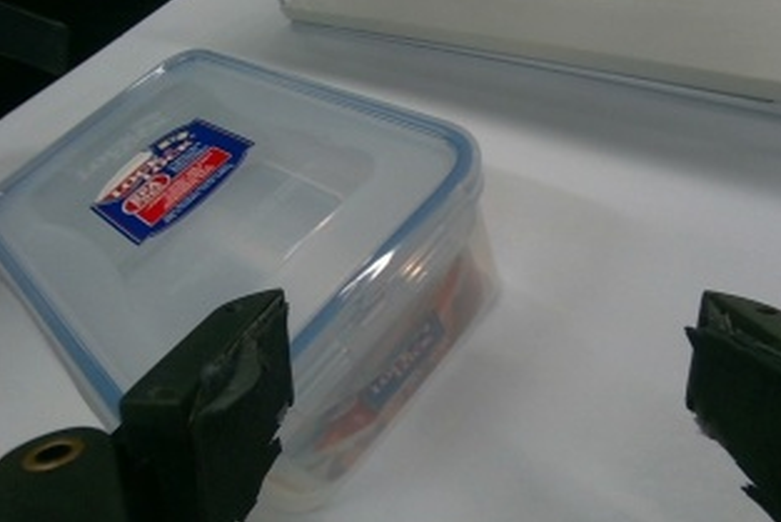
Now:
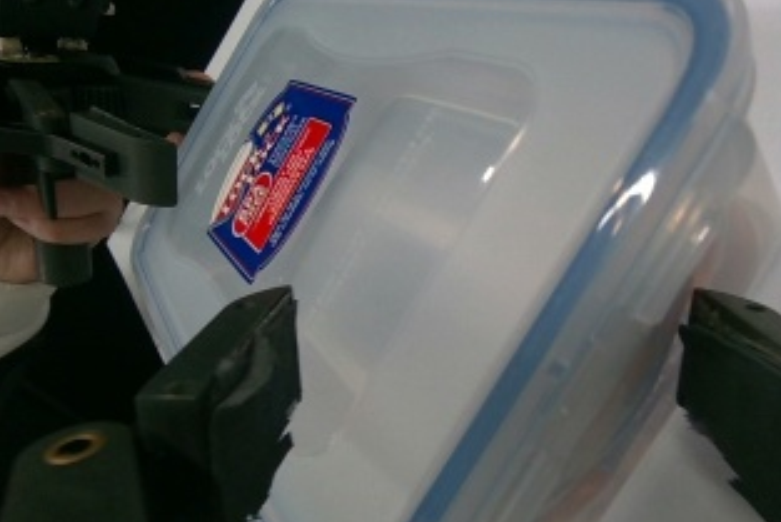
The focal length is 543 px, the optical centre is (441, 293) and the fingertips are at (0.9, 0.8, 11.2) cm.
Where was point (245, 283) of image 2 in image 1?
[134, 245]
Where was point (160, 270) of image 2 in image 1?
[16, 232]
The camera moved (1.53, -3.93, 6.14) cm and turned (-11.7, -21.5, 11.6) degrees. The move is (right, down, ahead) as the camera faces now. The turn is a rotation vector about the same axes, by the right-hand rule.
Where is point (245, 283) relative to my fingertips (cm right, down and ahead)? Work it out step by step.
Match in image 1: (134, 245)
Lens distortion: small
Without the rotation = (134, 245) rotated by (11.7, 21.5, -11.6) degrees = (346, 181)
Disparity in y = 181 − 283 = -102 px
Pixels from centre = 181 − 293 = -112 px
Depth = (focal length × move down − pixels from centre × move ahead) ÷ disparity = (543 × (-3.93) − (-112) × 6.14) ÷ (-102) = (-2133.99 − (-687.68)) ÷ (-102) = -1446.31 ÷ (-102) = 14.2 cm
Right of the camera = (x − centre x) × depth ÷ focal length = (245 − 441) × 14.2 ÷ 543 = -5.1 cm
Down from the camera = (y − centre y) × depth ÷ focal length = (283 − 293) × 14.2 ÷ 543 = -0.3 cm
From the fingertips = (right, down, depth) − fingertips = (-5.1, -0.3, 14.2) − (0.9, 0.8, 11.2) = (-6.0, -1.1, 3.0) cm
Is that point where the fingertips would close? no
